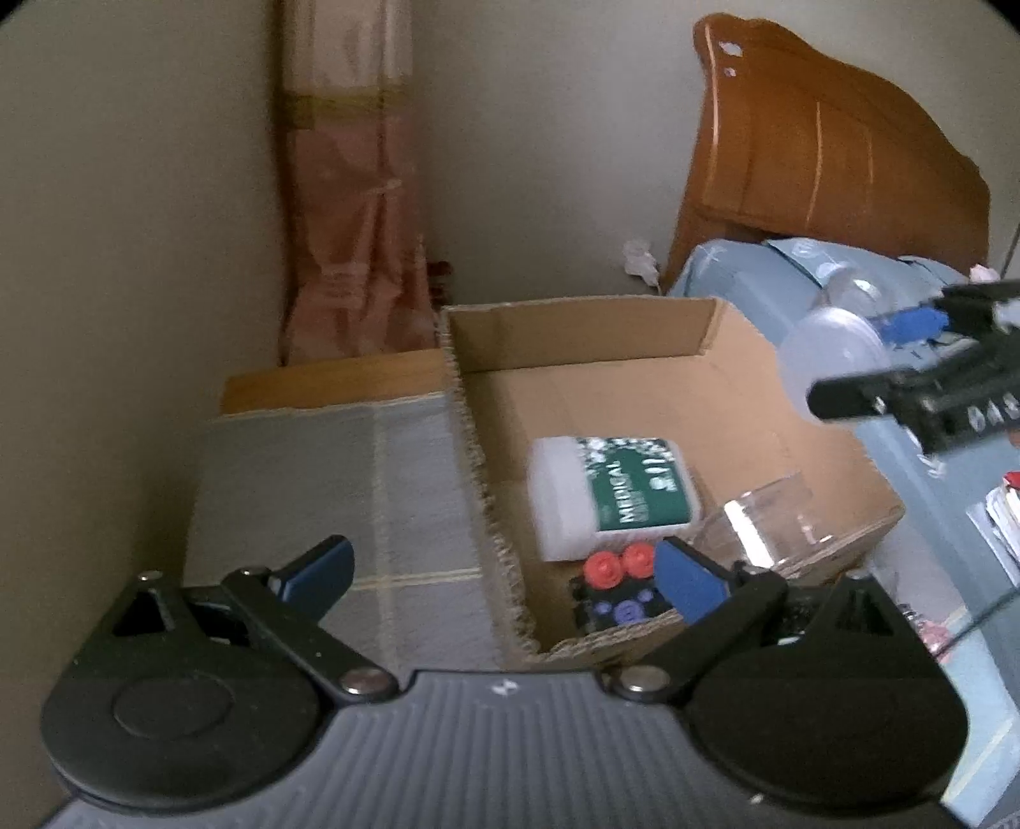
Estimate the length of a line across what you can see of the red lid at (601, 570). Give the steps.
True size ≈ 2.0 cm
Edge pixels: (582, 570), (623, 570)
Size in pixels = 623 − 582 = 41 px
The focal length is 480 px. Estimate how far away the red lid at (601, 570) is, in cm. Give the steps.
Depth = focal length × true size / size in pixels = 480 × 2.0 / 41 = 23.4 cm
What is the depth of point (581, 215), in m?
1.135
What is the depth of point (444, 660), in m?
0.223
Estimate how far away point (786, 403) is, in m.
0.317
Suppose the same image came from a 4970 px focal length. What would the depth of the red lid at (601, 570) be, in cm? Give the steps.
Depth = focal length × true size / size in pixels = 4970 × 2.0 / 41 = 242.4 cm
